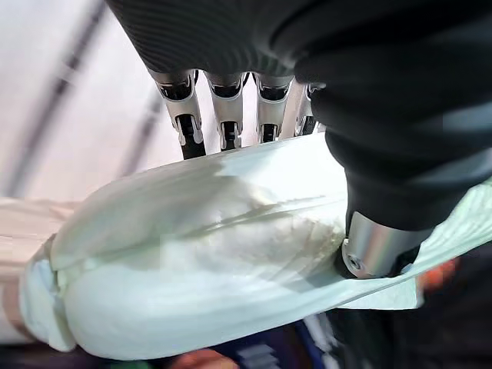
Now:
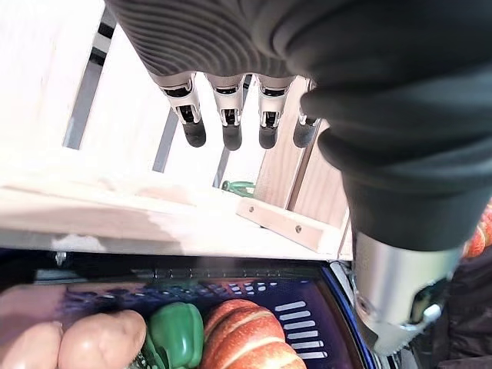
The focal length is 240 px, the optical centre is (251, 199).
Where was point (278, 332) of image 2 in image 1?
out of view
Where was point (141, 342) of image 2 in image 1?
out of view
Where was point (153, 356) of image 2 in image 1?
out of view
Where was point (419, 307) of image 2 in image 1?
on the gripper
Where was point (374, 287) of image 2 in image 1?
on the gripper
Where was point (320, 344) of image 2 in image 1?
out of view
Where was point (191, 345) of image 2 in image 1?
out of view
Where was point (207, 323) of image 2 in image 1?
out of view
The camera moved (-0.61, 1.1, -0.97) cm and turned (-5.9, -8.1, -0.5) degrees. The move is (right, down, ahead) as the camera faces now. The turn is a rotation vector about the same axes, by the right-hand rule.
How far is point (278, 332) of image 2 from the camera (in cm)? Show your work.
Match in image 1: out of view, so can't triangulate
Depth by eye ≈ 32.1 cm
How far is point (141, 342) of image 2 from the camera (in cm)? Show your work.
Match in image 1: out of view, so can't triangulate
Depth by eye ≈ 26.5 cm
